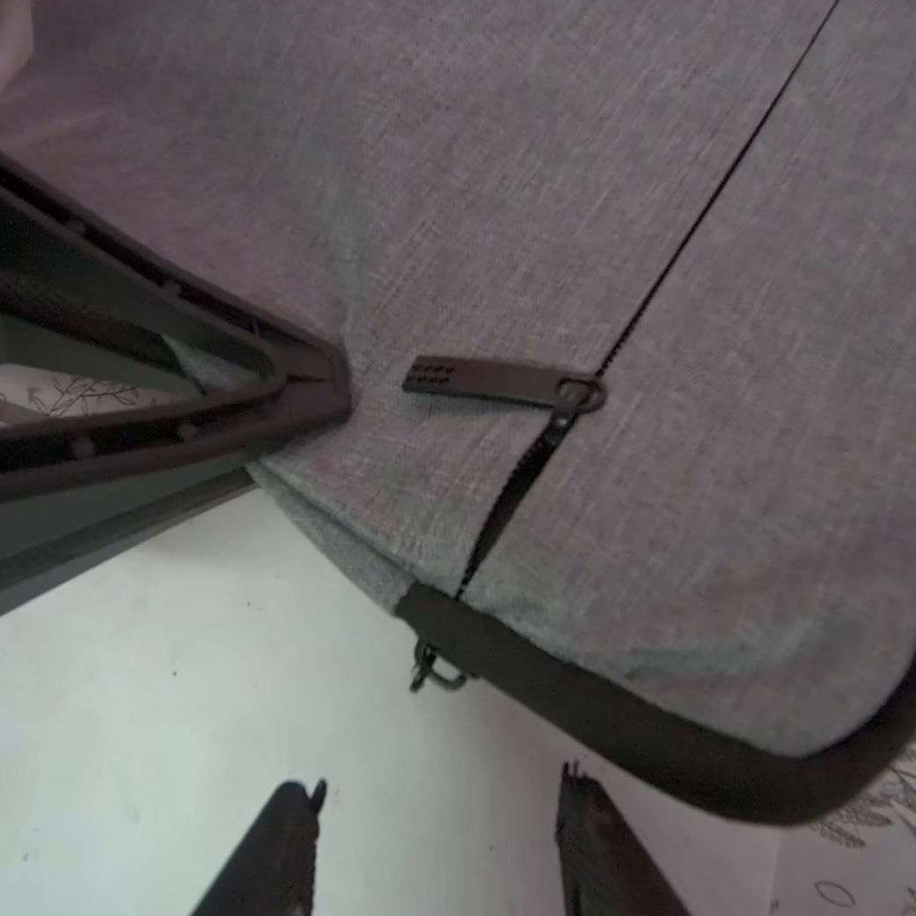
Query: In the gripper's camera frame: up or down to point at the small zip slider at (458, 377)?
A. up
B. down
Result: A
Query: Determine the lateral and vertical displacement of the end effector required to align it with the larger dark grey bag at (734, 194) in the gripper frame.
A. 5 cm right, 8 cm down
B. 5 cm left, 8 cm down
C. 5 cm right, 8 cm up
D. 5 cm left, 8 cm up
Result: C
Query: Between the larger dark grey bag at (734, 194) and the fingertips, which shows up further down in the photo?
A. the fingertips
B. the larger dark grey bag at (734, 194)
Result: A
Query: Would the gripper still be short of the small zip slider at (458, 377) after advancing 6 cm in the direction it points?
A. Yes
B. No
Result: B
